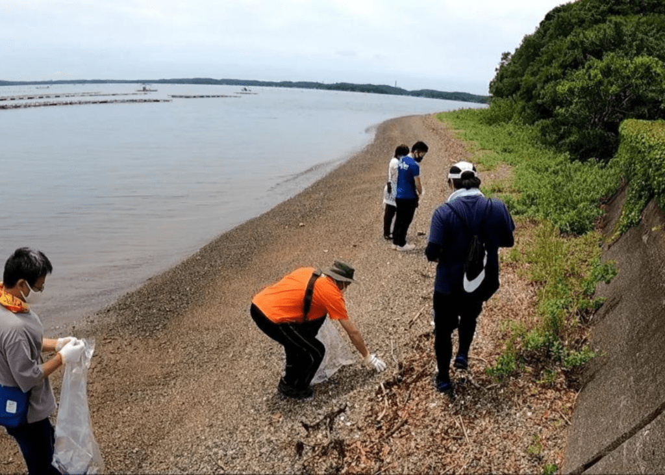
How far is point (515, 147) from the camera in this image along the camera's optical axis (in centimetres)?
1744

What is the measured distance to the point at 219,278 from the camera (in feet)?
31.8

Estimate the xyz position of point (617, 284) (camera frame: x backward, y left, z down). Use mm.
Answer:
(-5457, -3250, 534)

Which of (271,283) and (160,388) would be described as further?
(271,283)

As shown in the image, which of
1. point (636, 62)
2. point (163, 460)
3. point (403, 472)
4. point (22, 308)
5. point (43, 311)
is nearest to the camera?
point (22, 308)

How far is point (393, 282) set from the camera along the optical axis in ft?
25.7

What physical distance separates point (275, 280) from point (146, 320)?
2.50 metres

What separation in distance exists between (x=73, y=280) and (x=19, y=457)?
20.4ft

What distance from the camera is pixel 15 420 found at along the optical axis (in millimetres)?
3404

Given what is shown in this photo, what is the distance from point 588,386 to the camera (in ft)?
14.0

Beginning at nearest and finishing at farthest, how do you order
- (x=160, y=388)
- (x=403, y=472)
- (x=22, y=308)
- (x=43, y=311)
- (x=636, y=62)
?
1. (x=22, y=308)
2. (x=403, y=472)
3. (x=160, y=388)
4. (x=43, y=311)
5. (x=636, y=62)

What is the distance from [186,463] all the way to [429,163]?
16787mm

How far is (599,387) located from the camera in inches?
160

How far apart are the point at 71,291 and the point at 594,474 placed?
9.71 m

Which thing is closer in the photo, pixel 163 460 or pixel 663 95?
pixel 163 460

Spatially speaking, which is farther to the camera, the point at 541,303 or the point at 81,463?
the point at 541,303

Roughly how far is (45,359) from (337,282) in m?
4.93

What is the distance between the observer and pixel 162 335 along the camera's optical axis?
291 inches

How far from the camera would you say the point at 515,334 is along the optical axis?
519cm

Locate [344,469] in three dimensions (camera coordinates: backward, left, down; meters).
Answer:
(-3.97, -0.10, 1.93)

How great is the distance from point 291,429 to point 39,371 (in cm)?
225

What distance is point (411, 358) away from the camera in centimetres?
536

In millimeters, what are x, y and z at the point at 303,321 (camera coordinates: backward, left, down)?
(-4633, 280, 812)
